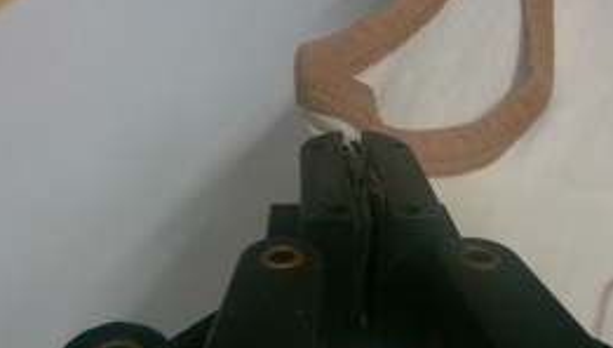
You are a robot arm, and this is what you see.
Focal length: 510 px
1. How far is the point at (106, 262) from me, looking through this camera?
Depth: 18.2 cm.
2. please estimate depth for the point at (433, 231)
That's 8.1 cm.
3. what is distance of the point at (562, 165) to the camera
About 17.9 cm from the camera.
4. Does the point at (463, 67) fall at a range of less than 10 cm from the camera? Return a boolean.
False
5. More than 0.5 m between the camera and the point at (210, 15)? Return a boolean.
False
